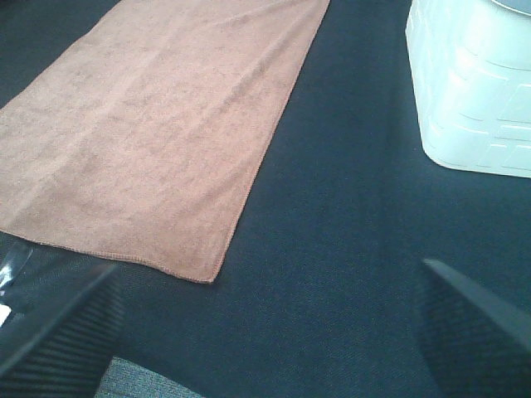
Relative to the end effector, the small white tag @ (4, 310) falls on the left.
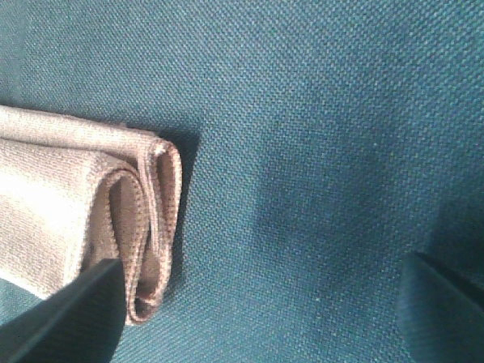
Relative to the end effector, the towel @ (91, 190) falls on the left.
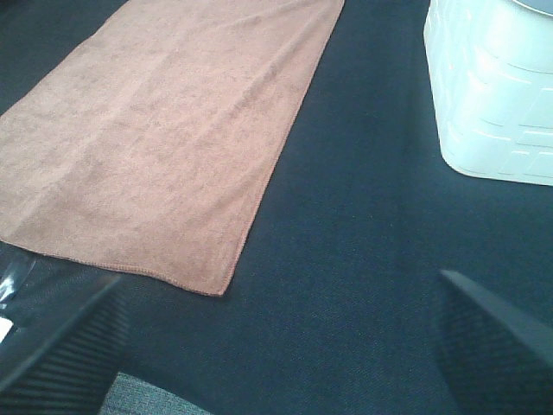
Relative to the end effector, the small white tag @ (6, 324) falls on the left.
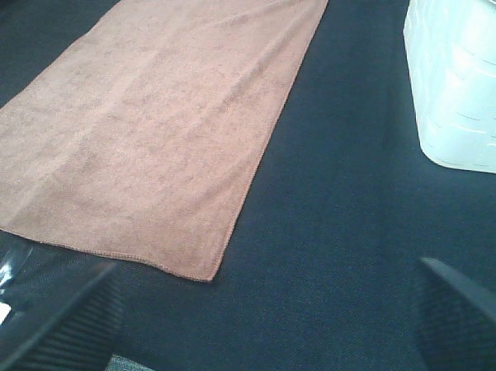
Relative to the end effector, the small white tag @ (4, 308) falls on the left.
